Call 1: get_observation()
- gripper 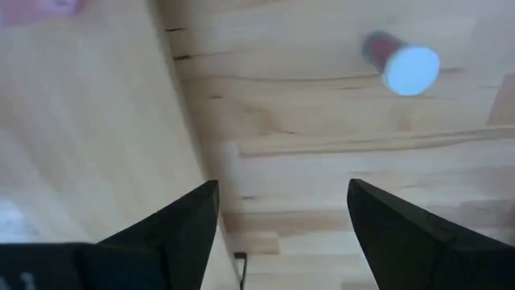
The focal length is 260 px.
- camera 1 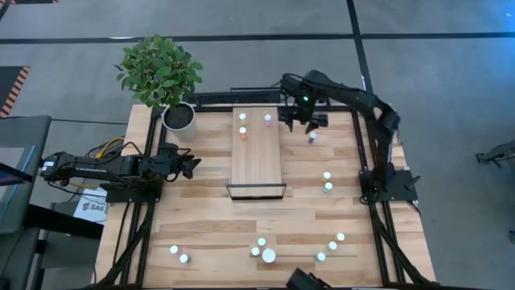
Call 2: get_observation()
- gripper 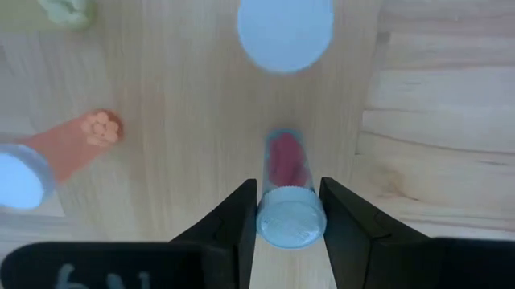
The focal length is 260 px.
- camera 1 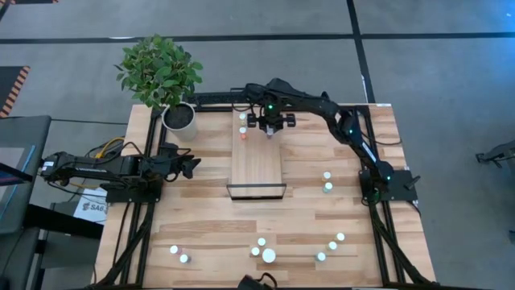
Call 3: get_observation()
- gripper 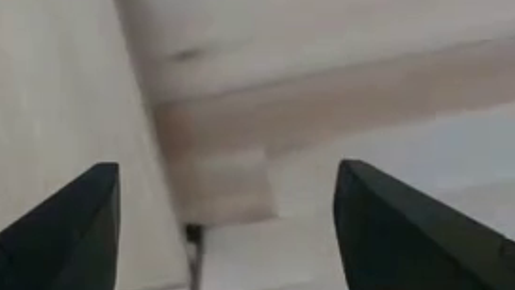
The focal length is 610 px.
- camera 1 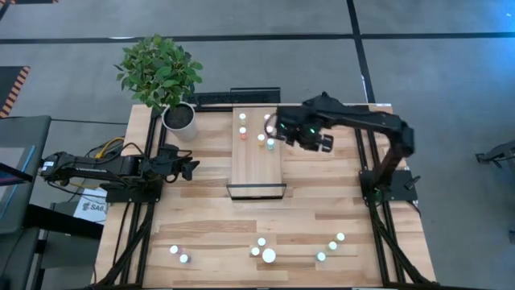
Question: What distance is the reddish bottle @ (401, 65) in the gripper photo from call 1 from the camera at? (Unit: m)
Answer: 0.137

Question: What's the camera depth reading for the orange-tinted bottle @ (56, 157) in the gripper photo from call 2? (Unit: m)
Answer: 0.114

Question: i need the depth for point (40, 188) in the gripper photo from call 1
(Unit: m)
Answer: 0.232

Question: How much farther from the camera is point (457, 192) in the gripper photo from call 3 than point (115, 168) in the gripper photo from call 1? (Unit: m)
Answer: 0.144

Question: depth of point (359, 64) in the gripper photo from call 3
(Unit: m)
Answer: 0.323

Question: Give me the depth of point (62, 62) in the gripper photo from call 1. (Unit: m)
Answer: 0.165

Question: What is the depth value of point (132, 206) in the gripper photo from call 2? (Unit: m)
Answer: 0.180

